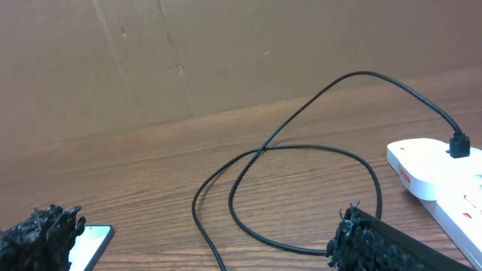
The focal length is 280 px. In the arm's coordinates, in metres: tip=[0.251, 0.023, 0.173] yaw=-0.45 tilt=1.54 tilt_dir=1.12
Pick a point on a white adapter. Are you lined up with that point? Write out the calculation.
White adapter: at (441, 177)
Going straight down, the gripper lands: below the picture
Gap right in the picture ≈ 0.186 m
Gap up in the picture ≈ 0.134 m
Picture right, in the arm's axes = (cos(yaw), sin(yaw)) = (cos(-0.45), sin(-0.45)) = (0.900, -0.435)
Picture up, in the arm's axes = (-sin(yaw), cos(yaw)) = (0.435, 0.900)
Move = gap right · picture right + gap up · picture up = 0.186 · (0.900, -0.435) + 0.134 · (0.435, 0.900) = (0.226, 0.040) m
Goal = tip + move = (0.251, 0.023) + (0.226, 0.040) = (0.477, 0.063) m
Distance to move = √(0.226² + 0.040²) = 0.230 m
Lined up (within 0.02 m)? 0.230 ≥ 0.02, so no
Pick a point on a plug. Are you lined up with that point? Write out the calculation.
Plug: at (460, 142)
Going straight down, the gripper lands: below the picture
Gap right in the picture ≈ 0.211 m
Gap up in the picture ≈ 0.149 m
Picture right, in the arm's axes = (cos(yaw), sin(yaw)) = (cos(-0.45), sin(-0.45)) = (0.900, -0.435)
Picture up, in the arm's axes = (-sin(yaw), cos(yaw)) = (0.435, 0.900)
Move = gap right · picture right + gap up · picture up = 0.211 · (0.900, -0.435) + 0.149 · (0.435, 0.900) = (0.255, 0.042) m
Goal = tip + move = (0.251, 0.023) + (0.255, 0.042) = (0.506, 0.065) m
Distance to move = √(0.255² + 0.042²) = 0.258 m
Lined up (within 0.02 m)? 0.258 ≥ 0.02, so no
